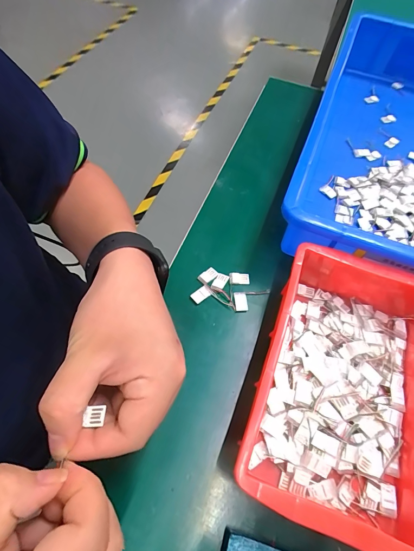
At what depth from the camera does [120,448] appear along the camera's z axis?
6.88 inches

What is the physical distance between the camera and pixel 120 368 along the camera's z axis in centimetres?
18.3

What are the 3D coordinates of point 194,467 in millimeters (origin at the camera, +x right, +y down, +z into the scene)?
(-10, 148, 240)

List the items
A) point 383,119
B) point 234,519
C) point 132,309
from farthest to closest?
1. point 383,119
2. point 234,519
3. point 132,309

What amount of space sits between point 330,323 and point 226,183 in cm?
20.3

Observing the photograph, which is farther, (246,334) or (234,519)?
(246,334)

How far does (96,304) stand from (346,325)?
0.221m

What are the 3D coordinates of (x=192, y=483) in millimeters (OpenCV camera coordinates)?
(-11, 157, 235)

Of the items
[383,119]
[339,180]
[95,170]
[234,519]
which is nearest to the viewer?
[234,519]

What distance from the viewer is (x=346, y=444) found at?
23.2 centimetres

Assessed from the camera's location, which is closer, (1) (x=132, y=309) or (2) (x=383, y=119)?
(1) (x=132, y=309)

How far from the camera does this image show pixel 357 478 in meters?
0.230

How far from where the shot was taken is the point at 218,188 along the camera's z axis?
0.377 metres

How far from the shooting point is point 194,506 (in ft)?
0.749

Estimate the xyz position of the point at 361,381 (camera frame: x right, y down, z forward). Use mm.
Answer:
(130, 89, 261)

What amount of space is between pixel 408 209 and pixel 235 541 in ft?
1.175

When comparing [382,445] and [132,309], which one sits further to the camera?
[382,445]

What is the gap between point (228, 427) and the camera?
25.6 cm

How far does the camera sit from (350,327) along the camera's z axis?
0.287 m

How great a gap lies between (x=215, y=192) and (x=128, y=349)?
24.8cm

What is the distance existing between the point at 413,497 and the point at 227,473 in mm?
134

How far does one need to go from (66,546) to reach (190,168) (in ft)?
6.049

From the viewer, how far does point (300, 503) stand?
18.3 cm
